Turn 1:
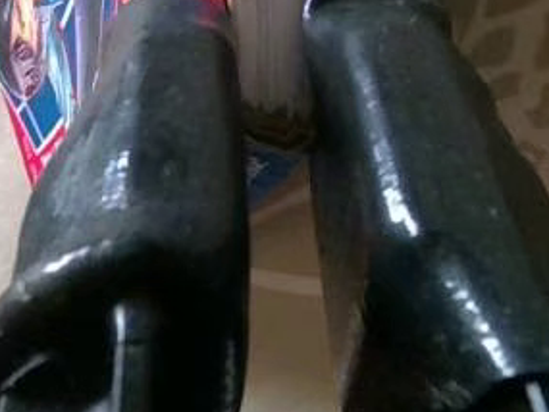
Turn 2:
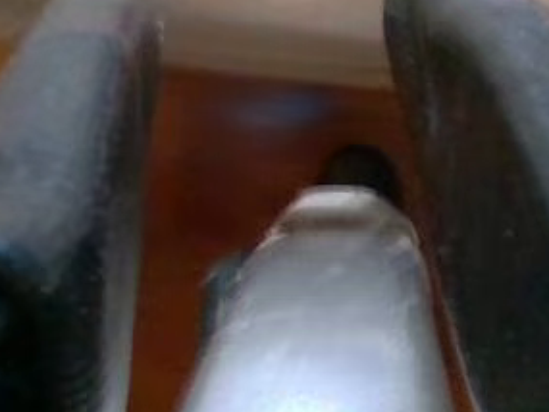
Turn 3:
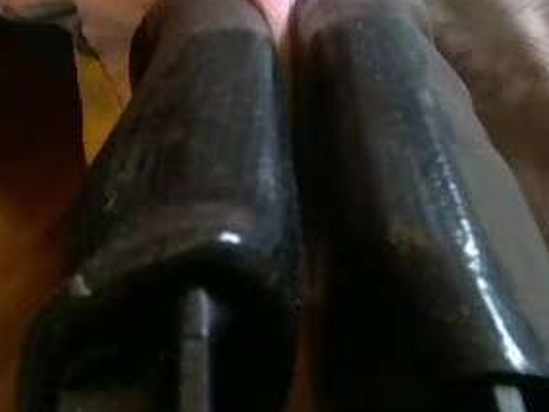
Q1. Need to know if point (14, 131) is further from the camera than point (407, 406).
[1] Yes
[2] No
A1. 1

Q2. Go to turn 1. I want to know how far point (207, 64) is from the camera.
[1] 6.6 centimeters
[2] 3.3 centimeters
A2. 1

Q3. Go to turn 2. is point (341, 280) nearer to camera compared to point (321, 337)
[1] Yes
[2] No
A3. 2

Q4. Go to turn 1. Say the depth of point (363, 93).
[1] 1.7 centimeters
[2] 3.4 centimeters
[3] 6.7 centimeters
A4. 3

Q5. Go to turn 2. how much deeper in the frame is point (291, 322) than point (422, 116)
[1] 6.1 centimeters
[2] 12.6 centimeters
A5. 2

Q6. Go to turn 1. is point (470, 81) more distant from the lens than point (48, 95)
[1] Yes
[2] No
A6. 2

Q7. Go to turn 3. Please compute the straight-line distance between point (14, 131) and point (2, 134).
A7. 1.2 centimeters

